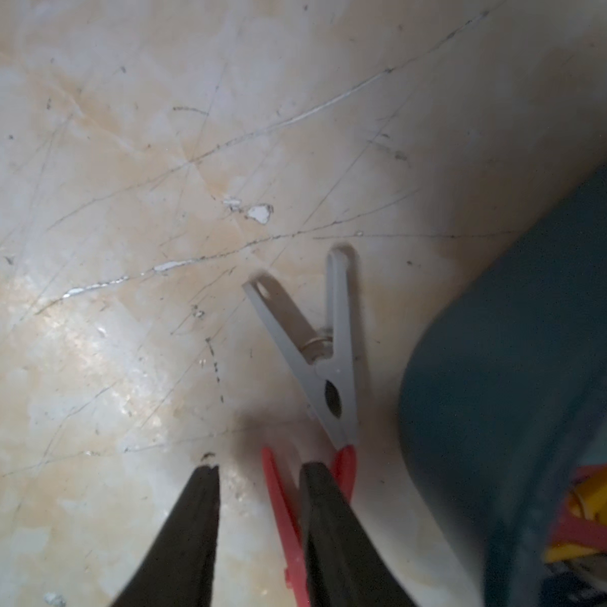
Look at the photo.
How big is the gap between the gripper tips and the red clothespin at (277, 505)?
approximately 1.7 cm
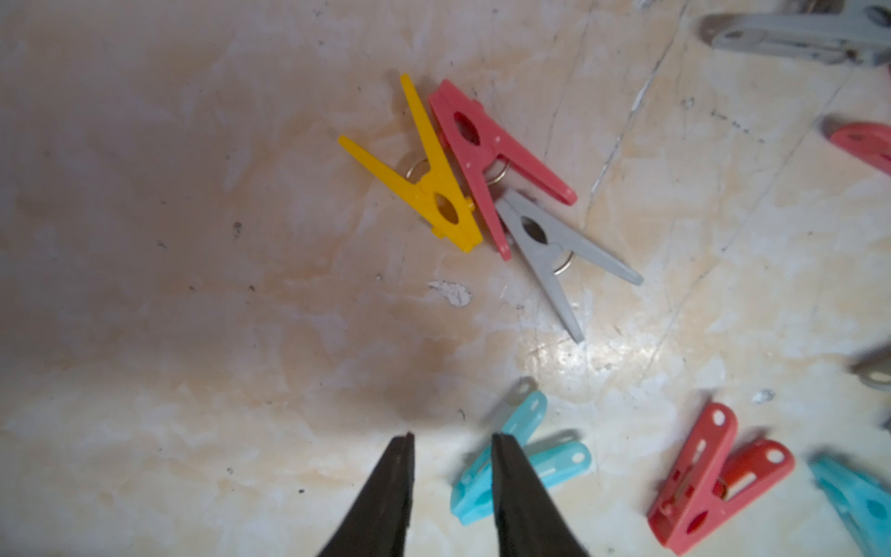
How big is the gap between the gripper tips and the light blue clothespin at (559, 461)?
approximately 5.5 cm
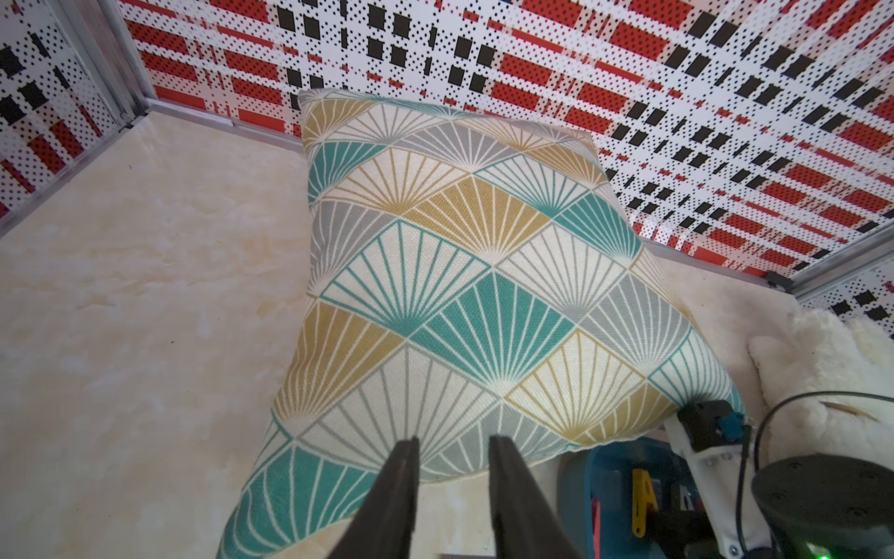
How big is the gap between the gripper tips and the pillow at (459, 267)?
approximately 13.1 cm
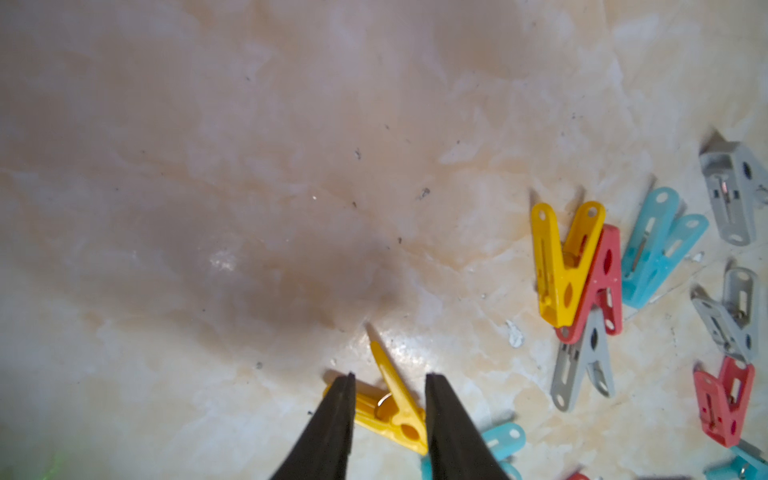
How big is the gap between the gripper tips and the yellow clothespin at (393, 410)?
approximately 3.7 cm
